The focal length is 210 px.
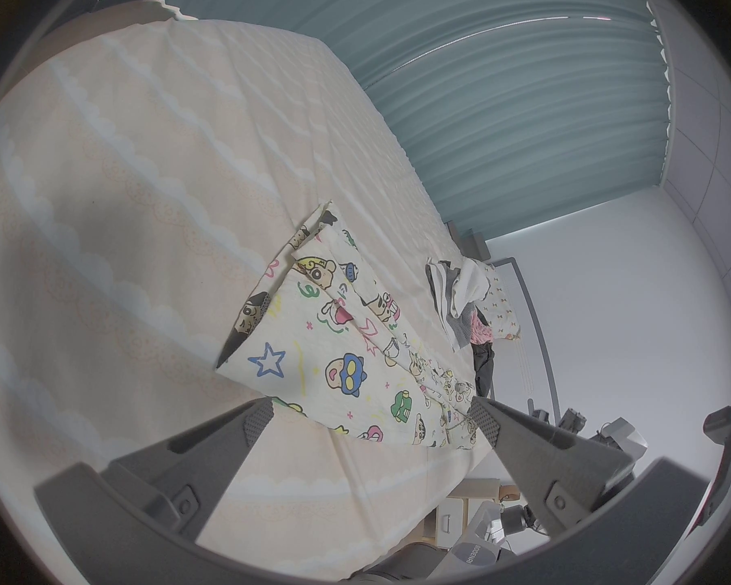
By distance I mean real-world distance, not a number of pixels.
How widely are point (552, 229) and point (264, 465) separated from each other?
2.408 m

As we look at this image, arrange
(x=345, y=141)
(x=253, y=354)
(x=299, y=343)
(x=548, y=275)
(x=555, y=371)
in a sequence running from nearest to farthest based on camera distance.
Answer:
(x=253, y=354) → (x=299, y=343) → (x=345, y=141) → (x=555, y=371) → (x=548, y=275)

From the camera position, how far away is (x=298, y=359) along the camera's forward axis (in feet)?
0.479

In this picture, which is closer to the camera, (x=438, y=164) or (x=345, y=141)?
(x=345, y=141)

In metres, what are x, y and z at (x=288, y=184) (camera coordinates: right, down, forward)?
(-0.088, -0.122, 0.214)

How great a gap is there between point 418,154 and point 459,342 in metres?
1.281

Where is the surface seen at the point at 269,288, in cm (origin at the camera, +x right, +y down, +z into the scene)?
(-7.8, -0.4, 16.2)

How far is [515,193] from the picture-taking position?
141.2 centimetres

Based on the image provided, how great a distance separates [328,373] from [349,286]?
3.38 inches

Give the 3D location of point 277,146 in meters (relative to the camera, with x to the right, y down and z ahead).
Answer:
(-0.108, -0.177, 0.214)

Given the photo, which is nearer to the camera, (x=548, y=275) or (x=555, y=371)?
(x=555, y=371)

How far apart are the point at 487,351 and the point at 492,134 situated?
1369 millimetres

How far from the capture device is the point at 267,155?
19.8 centimetres

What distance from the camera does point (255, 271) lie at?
0.158 meters

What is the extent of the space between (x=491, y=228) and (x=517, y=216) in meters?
0.285

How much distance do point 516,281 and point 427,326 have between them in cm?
155.4

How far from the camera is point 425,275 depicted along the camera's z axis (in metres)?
0.568

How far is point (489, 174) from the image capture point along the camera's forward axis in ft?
4.322

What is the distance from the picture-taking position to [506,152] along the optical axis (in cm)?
113.4

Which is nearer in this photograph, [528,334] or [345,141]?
[345,141]

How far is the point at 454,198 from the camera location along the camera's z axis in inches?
60.86

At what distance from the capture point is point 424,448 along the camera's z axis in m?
0.295

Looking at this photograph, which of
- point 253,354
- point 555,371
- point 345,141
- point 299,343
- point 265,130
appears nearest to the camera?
point 253,354
